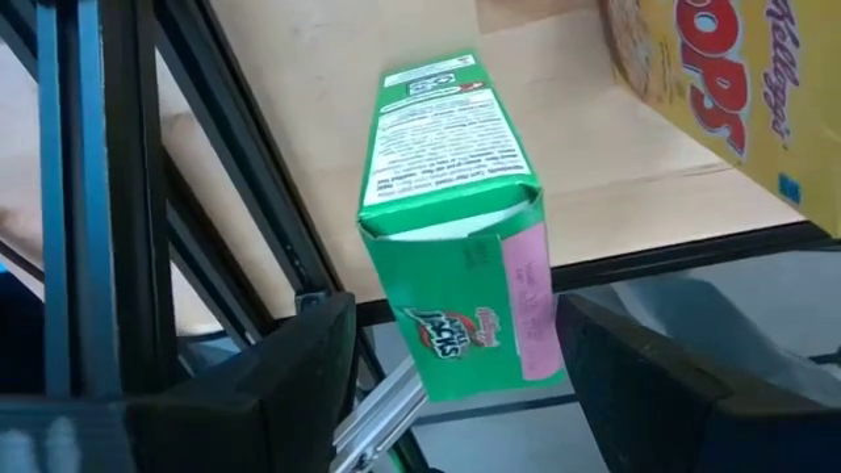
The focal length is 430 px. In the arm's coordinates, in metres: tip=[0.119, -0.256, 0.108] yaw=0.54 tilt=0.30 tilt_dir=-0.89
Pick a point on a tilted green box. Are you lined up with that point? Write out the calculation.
Tilted green box: pixel (454, 237)
Going straight down, the gripper lands at: (462, 314)
Gap right in the picture ≈ -0.003 m
Gap up in the picture ≈ 0.025 m
Picture right, in the arm's axes = (cos(yaw), sin(yaw)) = (cos(0.54), sin(0.54)) = (0.858, 0.514)
Picture up, in the arm's axes = (-sin(yaw), cos(yaw)) = (-0.514, 0.858)
Move = gap right * picture right + gap up * picture up = -0.003 * (0.858, 0.514) + 0.025 * (-0.514, 0.858) = (-0.015, 0.020) m
New position = tip + move = (0.119, -0.256) + (-0.015, 0.020) = (0.104, -0.236) m
Distance to move = sqrt((-0.015)^2 + 0.020^2) = 0.025 m
Lined up (within 0.02 m)? 0.025 >= 0.02, so no
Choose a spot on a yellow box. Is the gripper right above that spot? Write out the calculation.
Yellow box: pixel (710, 79)
Going straight down, the gripper lands at: (462, 314)
Gap right in the picture ≈ 0.076 m
Gap up in the picture ≈ 0.044 m
Picture right, in the arm's axes = (cos(yaw), sin(yaw)) = (cos(0.54), sin(0.54)) = (0.858, 0.514)
Picture up, in the arm's axes = (-sin(yaw), cos(yaw)) = (-0.514, 0.858)
Move = gap right * picture right + gap up * picture up = 0.076 * (0.858, 0.514) + 0.044 * (-0.514, 0.858) = (0.043, 0.077) m
New position = tip + move = (0.119, -0.256) + (0.043, 0.077) = (0.162, -0.179) m
Distance to move = sqrt(0.043^2 + 0.077^2) = 0.088 m
Lined up (within 0.02 m)? 0.088 >= 0.02, so no
